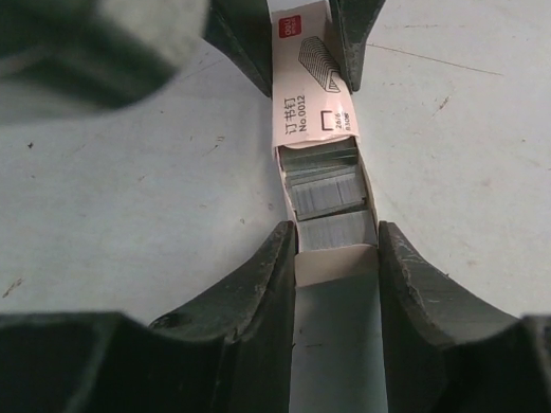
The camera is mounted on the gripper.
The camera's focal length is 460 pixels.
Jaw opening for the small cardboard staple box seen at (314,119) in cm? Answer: Around 2.8 cm.
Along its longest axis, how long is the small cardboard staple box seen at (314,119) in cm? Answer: Around 9.7 cm.
